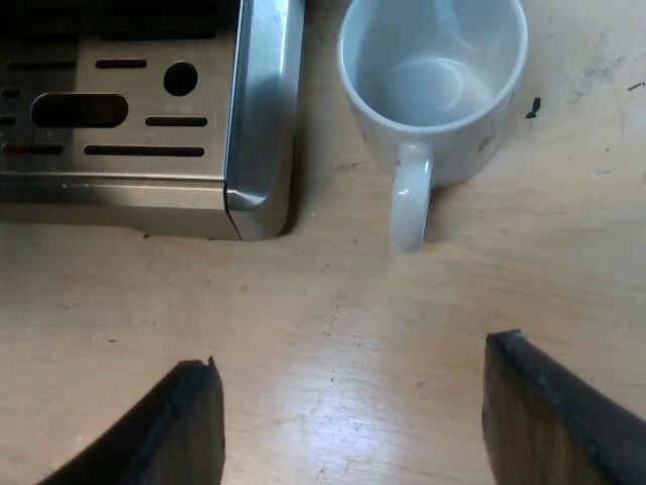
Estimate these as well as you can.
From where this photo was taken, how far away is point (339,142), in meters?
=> 0.366
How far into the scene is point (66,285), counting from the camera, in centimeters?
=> 38.0
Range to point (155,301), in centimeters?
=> 36.9
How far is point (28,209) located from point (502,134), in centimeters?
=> 26.9
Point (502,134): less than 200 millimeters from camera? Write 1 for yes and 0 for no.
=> 0
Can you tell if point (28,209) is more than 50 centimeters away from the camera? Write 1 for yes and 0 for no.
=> 0
